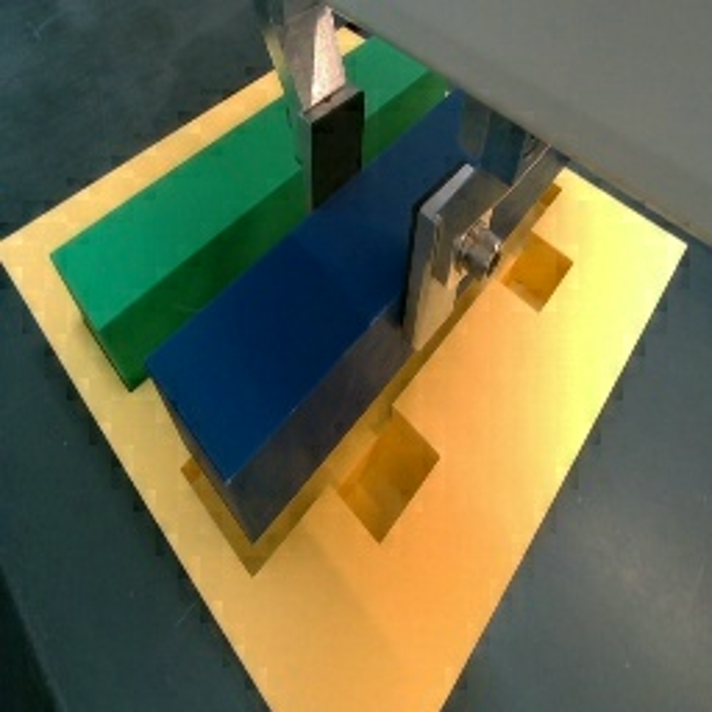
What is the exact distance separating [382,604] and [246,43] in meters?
0.334

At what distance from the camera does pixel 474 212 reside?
0.349 ft

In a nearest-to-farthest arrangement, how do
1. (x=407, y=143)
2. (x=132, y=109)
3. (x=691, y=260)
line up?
(x=407, y=143)
(x=691, y=260)
(x=132, y=109)

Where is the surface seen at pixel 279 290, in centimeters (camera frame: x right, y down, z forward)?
(-1.9, -1.5, 12.4)

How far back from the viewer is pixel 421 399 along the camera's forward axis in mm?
165

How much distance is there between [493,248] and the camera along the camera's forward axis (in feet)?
0.342

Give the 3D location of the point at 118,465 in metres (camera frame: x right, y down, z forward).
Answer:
(-0.110, 0.038, 0.207)

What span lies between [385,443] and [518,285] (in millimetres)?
103

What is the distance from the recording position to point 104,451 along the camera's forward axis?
210mm

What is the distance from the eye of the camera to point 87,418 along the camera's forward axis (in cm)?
21.8

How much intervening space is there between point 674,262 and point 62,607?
0.954 ft

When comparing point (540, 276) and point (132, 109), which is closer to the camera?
point (540, 276)

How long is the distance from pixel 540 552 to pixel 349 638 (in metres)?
0.108

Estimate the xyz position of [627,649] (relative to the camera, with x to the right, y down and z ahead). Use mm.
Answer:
(114, 89, 175)

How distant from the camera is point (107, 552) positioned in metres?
0.189

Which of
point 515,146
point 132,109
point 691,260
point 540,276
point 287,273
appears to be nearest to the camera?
point 515,146

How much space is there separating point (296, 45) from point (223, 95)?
249 mm

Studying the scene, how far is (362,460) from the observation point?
16.7 cm

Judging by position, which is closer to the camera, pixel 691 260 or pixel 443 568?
pixel 443 568

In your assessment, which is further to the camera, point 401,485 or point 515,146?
point 401,485

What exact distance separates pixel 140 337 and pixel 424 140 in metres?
0.116

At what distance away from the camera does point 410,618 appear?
13.0 cm

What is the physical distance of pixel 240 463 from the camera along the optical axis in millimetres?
101
